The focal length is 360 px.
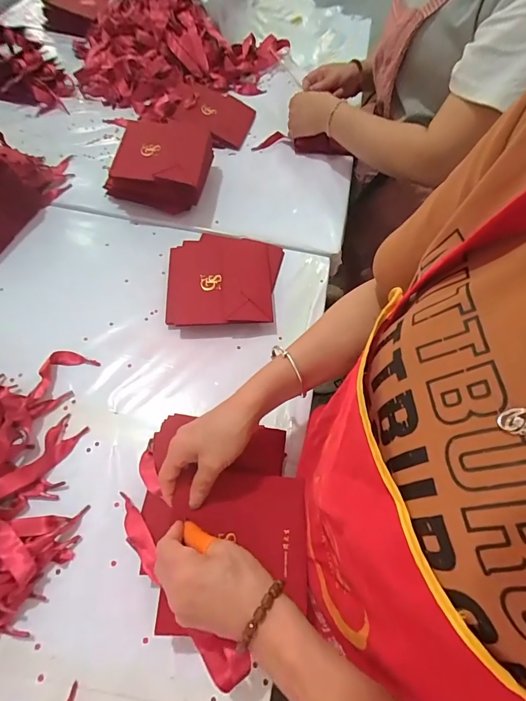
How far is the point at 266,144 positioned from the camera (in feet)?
2.449

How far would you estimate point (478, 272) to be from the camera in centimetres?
18.0

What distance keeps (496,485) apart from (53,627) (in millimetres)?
430

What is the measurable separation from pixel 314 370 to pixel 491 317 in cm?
20.2

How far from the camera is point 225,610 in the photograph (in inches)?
10.57

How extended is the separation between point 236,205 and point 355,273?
0.347m

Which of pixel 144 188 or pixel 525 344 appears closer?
pixel 525 344

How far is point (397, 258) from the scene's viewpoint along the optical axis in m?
0.297

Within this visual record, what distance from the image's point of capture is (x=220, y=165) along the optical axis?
708 millimetres

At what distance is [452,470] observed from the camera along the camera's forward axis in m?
0.153

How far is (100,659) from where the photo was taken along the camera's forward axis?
0.348 metres

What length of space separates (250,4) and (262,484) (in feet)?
3.877

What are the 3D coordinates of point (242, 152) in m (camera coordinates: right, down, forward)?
(-0.041, -0.403, 0.738)

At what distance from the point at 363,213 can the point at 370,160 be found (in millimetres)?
129

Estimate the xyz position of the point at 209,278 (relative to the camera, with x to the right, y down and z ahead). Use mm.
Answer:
(-79, -107, 539)

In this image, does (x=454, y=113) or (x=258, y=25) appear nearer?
(x=454, y=113)

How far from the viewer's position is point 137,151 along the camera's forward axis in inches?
23.53

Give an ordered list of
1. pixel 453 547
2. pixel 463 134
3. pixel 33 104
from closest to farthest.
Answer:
pixel 453 547
pixel 463 134
pixel 33 104

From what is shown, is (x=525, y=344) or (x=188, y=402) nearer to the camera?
(x=525, y=344)

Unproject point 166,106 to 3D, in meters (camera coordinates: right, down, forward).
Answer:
(-0.192, -0.484, 0.721)

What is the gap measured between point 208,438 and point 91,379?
23.7 cm

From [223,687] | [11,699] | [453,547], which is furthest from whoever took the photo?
[11,699]

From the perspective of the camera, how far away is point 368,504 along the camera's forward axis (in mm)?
203
